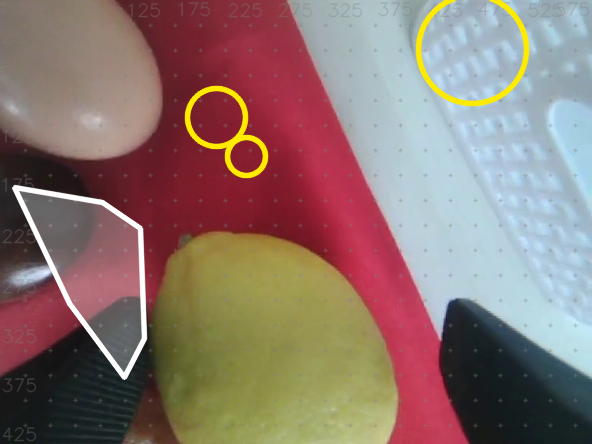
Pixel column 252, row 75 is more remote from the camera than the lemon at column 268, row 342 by 1.5 inches.
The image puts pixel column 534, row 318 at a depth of 6.5 inches.
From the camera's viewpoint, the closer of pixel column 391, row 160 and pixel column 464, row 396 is pixel column 464, row 396.
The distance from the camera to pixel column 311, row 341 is 4.0 inches.
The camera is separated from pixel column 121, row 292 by 5.5 inches.
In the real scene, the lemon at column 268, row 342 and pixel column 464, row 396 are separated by 1.9 inches, point to point.
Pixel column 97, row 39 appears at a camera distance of 4.3 inches.
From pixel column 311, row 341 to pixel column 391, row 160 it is 3.0 inches.
